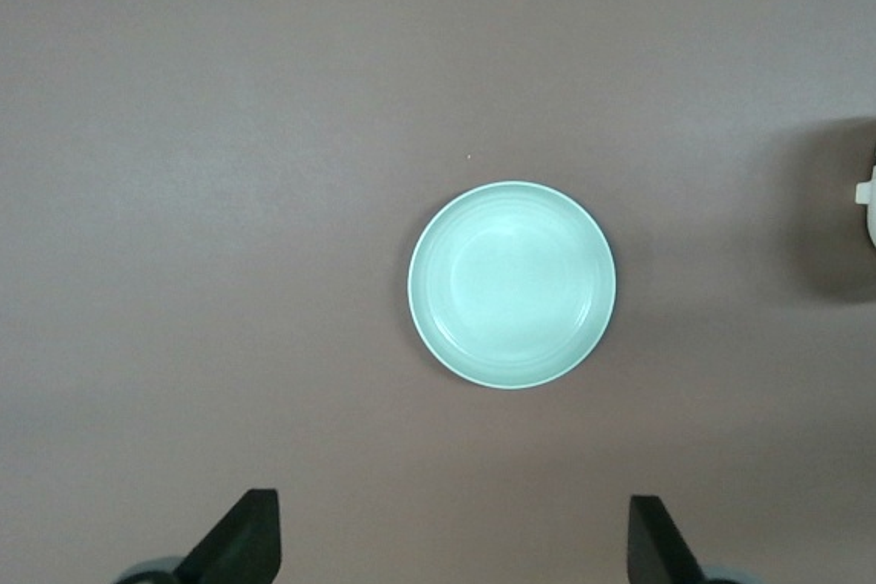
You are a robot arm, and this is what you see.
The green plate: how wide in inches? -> 7.2
